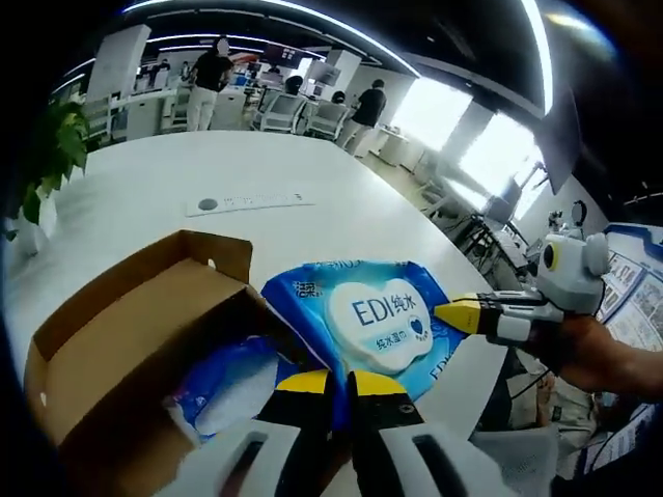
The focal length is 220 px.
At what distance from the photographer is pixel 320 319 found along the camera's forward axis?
0.11 m

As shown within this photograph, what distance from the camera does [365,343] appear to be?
0.377 feet

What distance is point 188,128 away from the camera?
1.79 m

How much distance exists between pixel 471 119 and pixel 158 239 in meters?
4.78

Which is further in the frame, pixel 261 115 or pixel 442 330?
pixel 261 115

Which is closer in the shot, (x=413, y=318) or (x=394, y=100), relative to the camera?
(x=413, y=318)

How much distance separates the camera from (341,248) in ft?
1.39

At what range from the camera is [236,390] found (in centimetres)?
14.1

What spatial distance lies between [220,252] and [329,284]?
0.466ft

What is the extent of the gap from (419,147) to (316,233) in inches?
171.88

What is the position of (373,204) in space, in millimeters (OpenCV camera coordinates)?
(122, -130, 631)

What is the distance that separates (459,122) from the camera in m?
3.23

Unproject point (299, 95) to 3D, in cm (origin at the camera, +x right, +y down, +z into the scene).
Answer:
(-37.9, -172.9, 200.8)

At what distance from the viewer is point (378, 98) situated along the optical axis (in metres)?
2.46

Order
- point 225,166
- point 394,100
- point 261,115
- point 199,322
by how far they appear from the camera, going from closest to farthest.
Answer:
1. point 199,322
2. point 225,166
3. point 261,115
4. point 394,100

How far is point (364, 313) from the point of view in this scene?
0.424 ft

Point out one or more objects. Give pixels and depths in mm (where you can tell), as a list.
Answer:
- blue wet-wipe pack (374, 321): 130 mm
- open cardboard shoe box (125, 321)

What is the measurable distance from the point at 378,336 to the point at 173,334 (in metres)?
0.15
